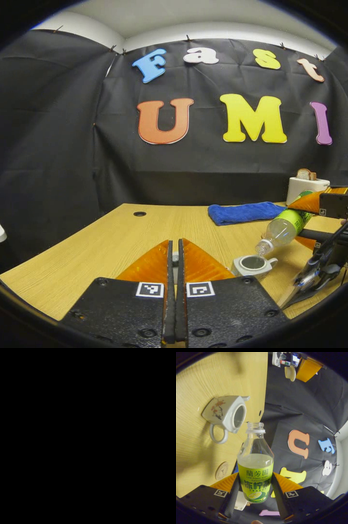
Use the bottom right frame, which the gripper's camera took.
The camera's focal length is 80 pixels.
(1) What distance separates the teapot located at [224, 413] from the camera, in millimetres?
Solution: 87
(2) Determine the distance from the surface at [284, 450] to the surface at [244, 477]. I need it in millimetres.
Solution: 621
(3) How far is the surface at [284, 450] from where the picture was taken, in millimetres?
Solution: 671
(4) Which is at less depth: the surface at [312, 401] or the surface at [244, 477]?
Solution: surface at [244, 477]
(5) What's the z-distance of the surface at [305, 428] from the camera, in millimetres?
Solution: 855
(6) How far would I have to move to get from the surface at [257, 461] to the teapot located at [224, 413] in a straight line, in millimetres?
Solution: 86
